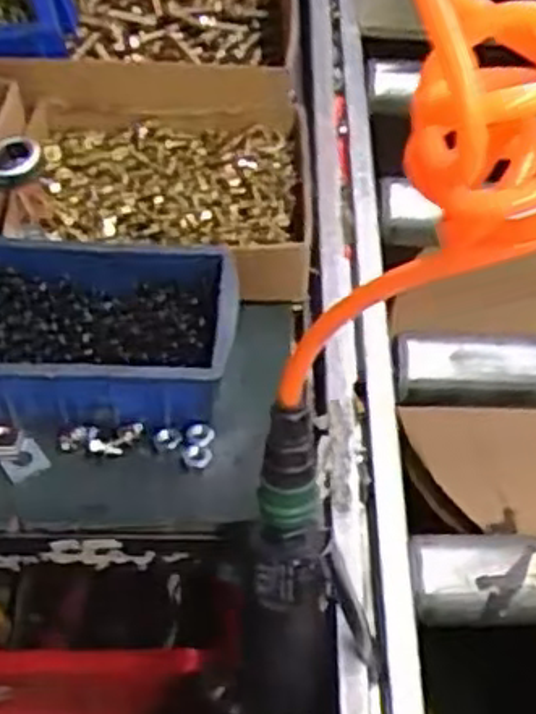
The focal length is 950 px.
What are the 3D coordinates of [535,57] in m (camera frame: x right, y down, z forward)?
(0.078, -0.088, 0.276)

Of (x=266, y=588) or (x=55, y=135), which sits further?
(x=55, y=135)

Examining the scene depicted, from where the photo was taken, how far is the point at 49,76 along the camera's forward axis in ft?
1.906

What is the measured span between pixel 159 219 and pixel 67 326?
98mm

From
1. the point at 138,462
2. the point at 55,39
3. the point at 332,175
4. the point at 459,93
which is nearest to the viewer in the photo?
the point at 459,93

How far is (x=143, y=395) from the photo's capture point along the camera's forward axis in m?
0.476

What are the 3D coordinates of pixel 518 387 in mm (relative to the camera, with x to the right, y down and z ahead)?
(161, 20, 599)

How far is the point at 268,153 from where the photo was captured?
0.598 metres

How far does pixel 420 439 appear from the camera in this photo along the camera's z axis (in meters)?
0.752

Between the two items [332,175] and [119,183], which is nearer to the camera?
[119,183]

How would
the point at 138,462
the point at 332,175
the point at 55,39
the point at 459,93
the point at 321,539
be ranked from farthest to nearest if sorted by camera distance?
1. the point at 332,175
2. the point at 55,39
3. the point at 138,462
4. the point at 321,539
5. the point at 459,93

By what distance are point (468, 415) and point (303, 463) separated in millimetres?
379

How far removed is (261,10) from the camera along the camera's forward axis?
0.691 m

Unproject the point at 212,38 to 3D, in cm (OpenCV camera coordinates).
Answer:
(-3.8, -22.2, 67.3)

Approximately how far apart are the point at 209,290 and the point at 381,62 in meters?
0.342

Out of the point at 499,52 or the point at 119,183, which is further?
the point at 119,183

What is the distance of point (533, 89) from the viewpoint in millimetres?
247

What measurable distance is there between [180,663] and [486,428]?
0.297 metres

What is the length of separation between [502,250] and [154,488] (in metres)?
0.246

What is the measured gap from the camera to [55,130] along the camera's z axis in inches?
23.86

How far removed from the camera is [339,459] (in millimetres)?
517

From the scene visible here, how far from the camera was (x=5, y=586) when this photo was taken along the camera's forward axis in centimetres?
78.1

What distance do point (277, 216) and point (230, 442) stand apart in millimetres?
151
